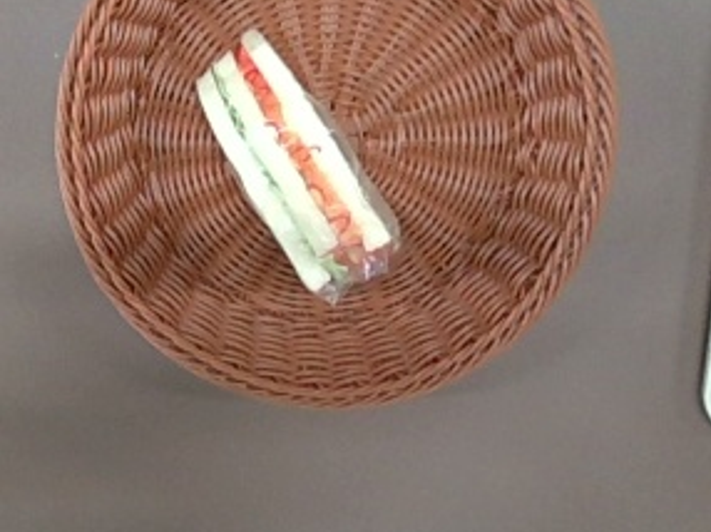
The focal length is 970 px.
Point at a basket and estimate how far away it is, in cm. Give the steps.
Pixel: (418, 1)
Endpoints: (58, 126), (615, 126)
Span in the image = 615 - 58 = 557 px
Actual span: about 28.9 cm
Distance from the camera = focal length * actual span / span in the image = 970 * 28.9 / 557 = 50.3 cm
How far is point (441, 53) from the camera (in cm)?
52.6
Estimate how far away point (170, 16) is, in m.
0.526
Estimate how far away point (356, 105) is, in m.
0.532
